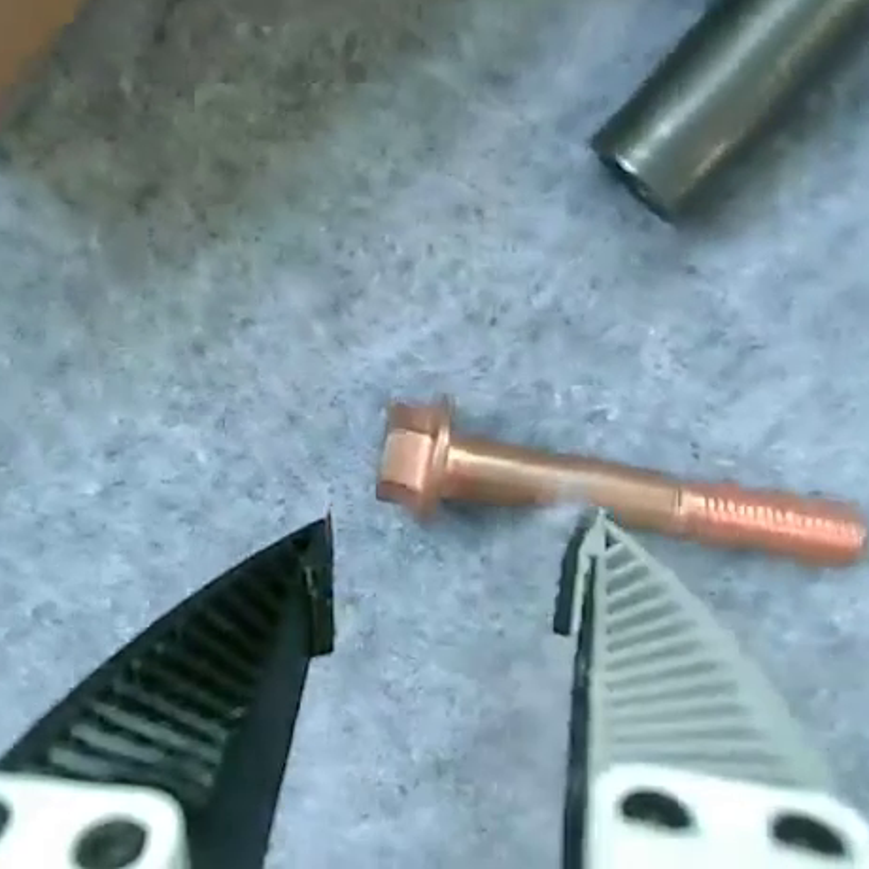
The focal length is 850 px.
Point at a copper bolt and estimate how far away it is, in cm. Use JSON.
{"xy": [603, 494], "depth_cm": 13.0}
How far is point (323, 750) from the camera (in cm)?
15.4
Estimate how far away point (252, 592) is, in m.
0.110
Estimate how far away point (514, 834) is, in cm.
15.4
